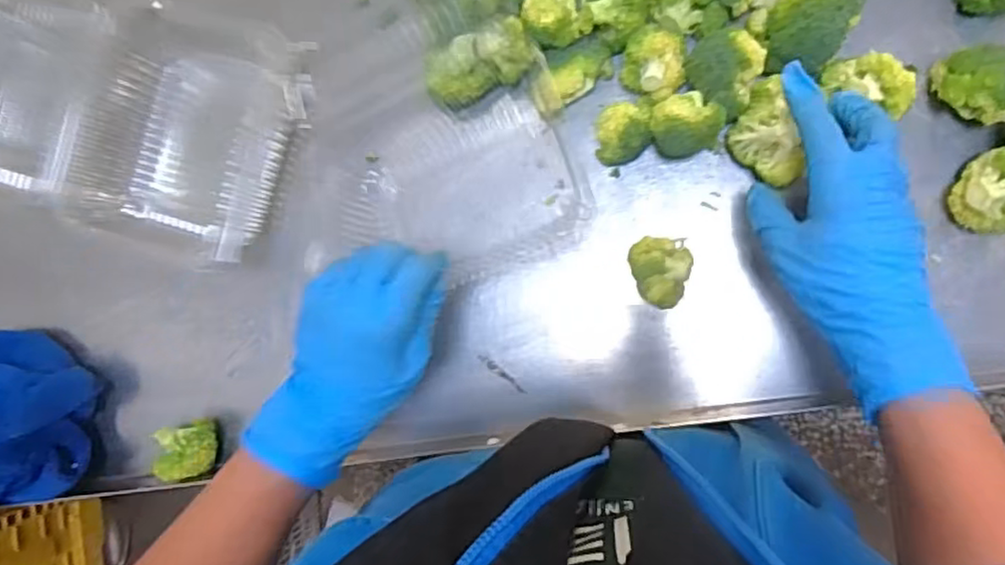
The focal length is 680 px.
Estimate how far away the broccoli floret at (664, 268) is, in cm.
47.2
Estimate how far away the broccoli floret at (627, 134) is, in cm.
48.0
